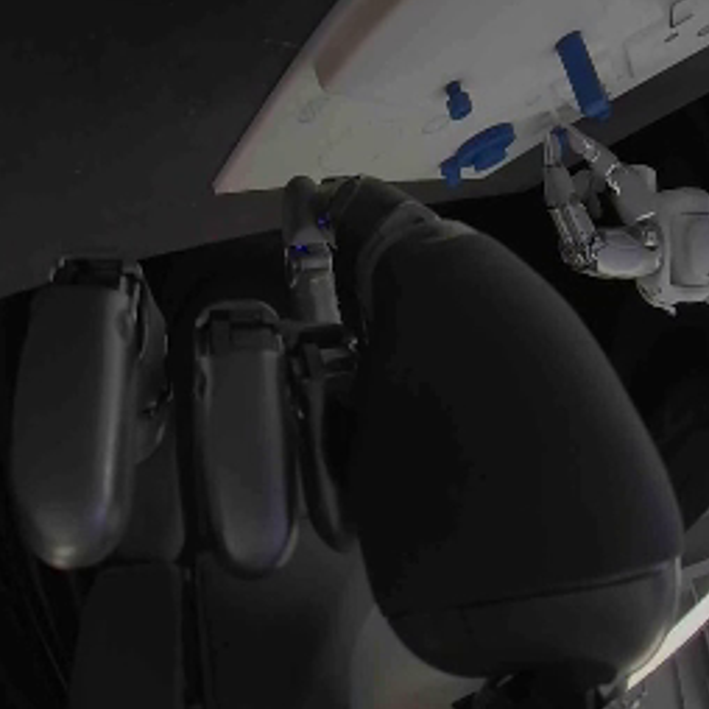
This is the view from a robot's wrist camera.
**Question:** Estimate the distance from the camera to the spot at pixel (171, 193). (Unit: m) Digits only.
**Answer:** 0.207

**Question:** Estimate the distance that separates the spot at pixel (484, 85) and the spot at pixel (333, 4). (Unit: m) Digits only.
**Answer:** 0.104

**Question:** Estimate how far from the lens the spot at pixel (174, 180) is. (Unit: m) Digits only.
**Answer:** 0.195

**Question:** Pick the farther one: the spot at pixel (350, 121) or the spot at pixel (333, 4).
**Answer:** spot at pixel (350, 121)

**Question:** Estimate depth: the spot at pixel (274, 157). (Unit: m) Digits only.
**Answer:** 0.208

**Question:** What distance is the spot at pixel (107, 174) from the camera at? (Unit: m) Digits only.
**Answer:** 0.161

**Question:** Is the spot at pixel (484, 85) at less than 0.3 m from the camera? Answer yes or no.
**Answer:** yes

